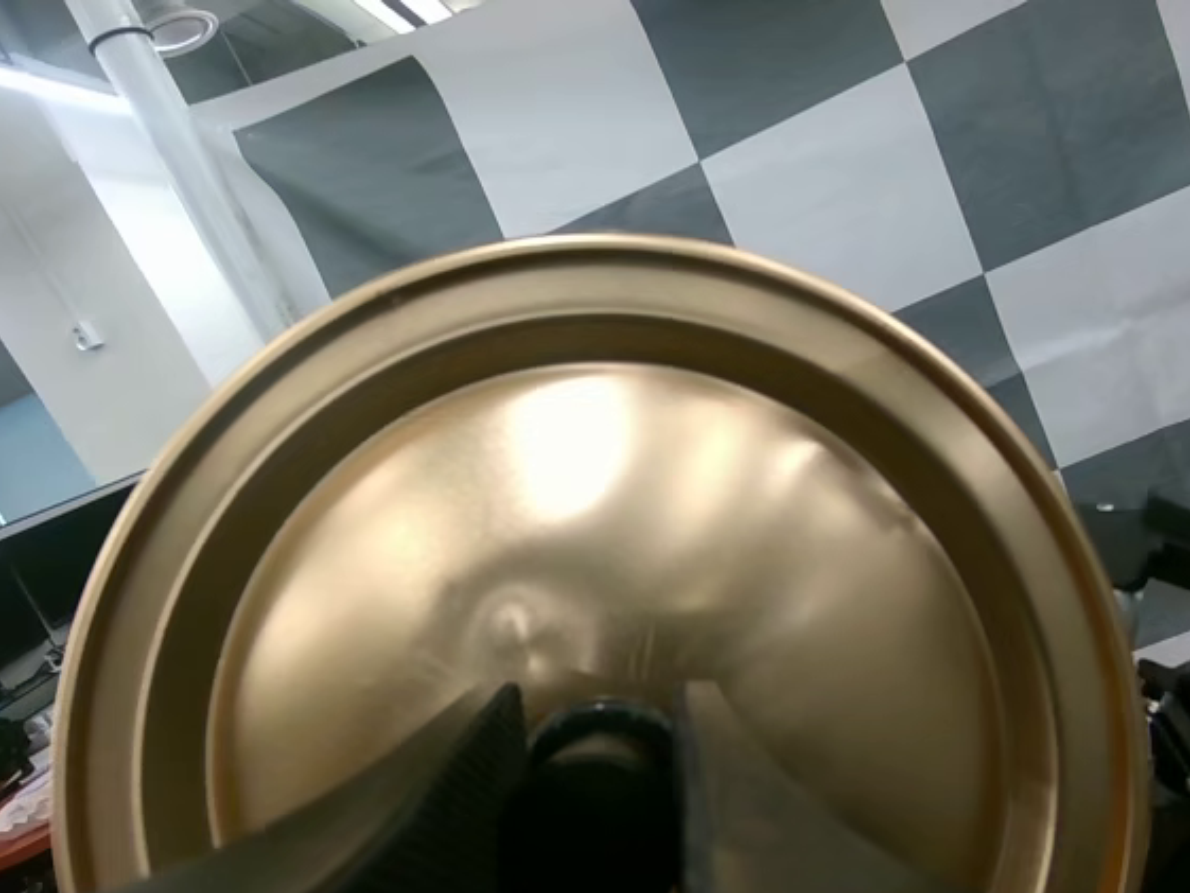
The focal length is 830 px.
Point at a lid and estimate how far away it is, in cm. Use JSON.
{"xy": [575, 467], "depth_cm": 14.6}
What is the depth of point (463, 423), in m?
0.15
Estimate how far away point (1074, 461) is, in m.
0.61
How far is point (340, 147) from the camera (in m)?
0.61
